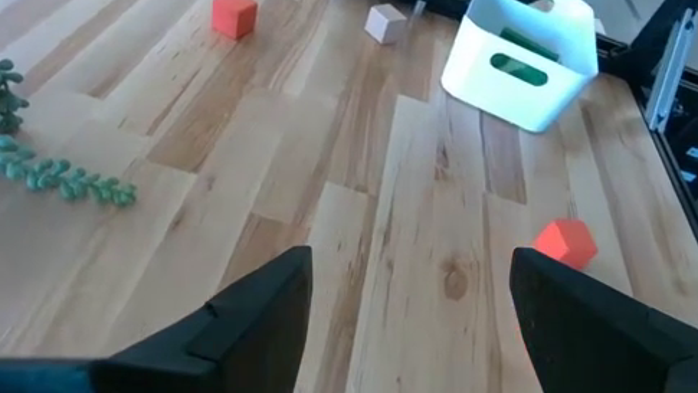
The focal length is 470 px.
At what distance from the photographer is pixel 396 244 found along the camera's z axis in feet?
1.12

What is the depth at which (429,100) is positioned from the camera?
47.3cm

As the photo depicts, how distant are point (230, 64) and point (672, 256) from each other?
1.448 ft

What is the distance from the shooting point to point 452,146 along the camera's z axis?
1.424ft

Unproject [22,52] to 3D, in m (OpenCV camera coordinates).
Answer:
(-0.255, -0.113, 0.376)

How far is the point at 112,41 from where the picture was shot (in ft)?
1.35

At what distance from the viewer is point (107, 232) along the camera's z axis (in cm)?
29.5

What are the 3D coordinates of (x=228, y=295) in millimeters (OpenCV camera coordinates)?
(-20, 17, 80)

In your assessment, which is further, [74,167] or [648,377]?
[74,167]

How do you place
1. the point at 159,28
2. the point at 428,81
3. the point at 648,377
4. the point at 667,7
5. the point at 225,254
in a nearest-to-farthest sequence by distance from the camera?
the point at 648,377, the point at 225,254, the point at 159,28, the point at 428,81, the point at 667,7

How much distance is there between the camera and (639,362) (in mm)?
61

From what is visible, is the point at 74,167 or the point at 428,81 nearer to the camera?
the point at 74,167

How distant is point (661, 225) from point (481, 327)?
0.25m

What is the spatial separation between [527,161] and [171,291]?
335 millimetres

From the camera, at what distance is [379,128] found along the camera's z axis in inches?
16.68

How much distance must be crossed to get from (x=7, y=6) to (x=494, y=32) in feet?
1.69

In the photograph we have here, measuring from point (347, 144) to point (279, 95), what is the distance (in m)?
0.08

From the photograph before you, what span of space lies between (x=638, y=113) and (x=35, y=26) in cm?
65.5

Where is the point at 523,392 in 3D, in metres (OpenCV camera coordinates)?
(0.111, 0.124, 0.290)

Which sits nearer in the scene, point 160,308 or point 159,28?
point 160,308

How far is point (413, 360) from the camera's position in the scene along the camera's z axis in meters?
0.29

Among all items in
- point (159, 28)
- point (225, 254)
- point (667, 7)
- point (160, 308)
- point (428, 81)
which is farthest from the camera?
point (667, 7)

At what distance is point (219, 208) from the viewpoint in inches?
12.86
